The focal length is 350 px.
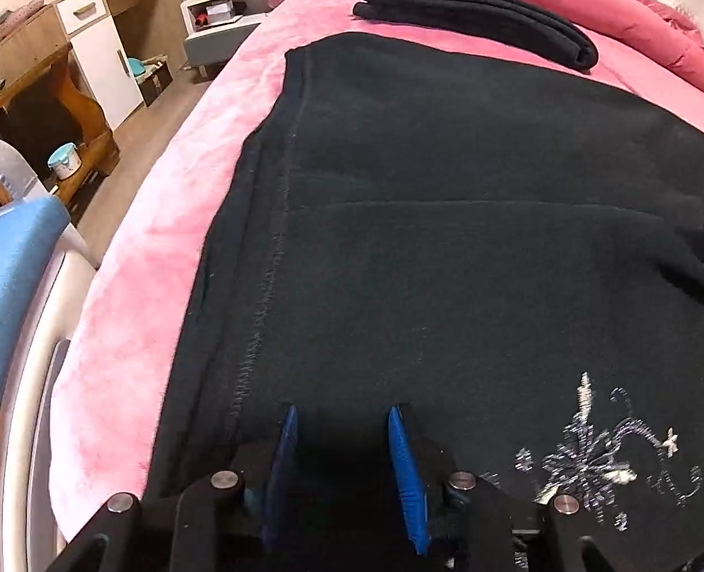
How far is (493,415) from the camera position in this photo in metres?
0.117

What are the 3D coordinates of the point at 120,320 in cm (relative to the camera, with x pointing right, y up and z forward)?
(-12.0, -1.5, 15.3)

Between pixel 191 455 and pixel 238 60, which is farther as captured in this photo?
pixel 238 60

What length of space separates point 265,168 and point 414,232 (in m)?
0.094

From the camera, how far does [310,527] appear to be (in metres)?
0.100

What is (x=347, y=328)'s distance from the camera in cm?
13.6

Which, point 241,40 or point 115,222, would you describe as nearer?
point 115,222

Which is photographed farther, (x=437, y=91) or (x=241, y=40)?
(x=241, y=40)

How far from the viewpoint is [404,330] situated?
0.134 metres

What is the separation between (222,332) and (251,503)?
0.083 meters

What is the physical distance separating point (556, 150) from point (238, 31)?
1511 millimetres

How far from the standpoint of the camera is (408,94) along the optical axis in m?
0.221

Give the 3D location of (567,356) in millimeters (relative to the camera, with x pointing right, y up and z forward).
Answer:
(91, -27, 125)

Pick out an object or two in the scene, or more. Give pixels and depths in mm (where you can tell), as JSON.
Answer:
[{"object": "silver flower embroidery", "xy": [596, 454], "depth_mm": 105}, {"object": "pink bed", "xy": [161, 220], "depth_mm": 196}, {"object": "folded black garment", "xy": [476, 26]}, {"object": "rolled pink duvet", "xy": [630, 8]}]

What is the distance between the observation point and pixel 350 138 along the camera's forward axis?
197 millimetres

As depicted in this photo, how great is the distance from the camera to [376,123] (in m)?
0.203

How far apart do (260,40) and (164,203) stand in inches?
13.58

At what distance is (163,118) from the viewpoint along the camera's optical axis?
1205 millimetres
